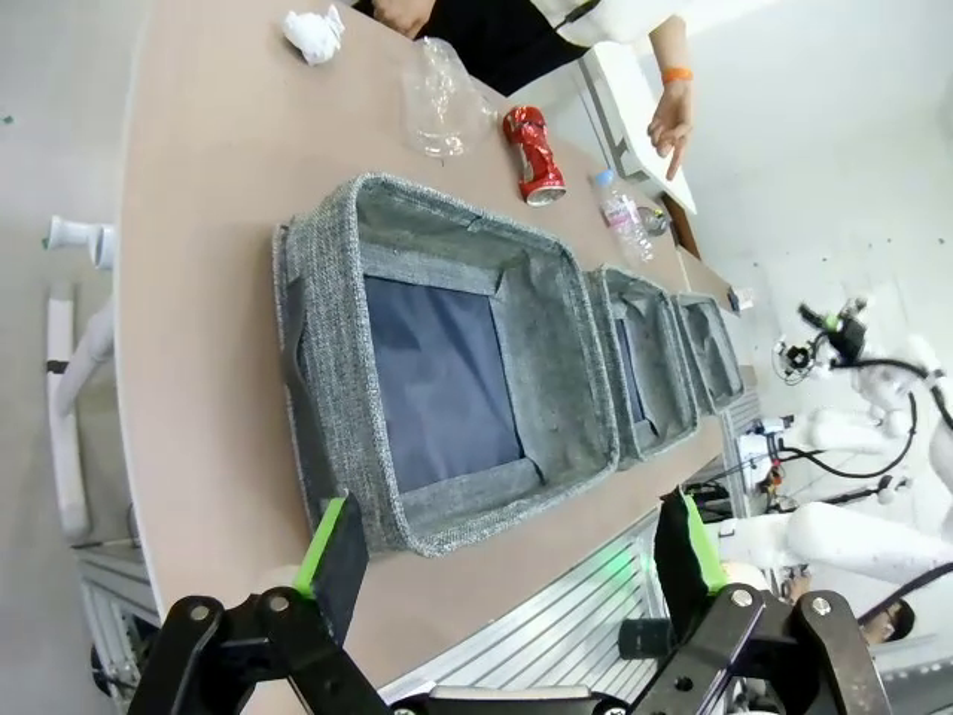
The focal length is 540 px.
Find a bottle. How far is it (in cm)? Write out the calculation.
Pixel: (617, 204)
Endpoints: (604, 172), (638, 258)
Apparent span = sqrt((638 - 604)^2 + (258 - 172)^2) = 92 px
True span: about 15.7 cm
Depth = focal length * true span / apparent span = 540 * 15.7 / 92 = 92.2 cm
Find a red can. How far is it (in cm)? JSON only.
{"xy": [524, 125], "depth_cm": 62.9}
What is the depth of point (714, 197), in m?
3.78
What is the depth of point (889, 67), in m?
2.43
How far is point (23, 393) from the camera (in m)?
0.75
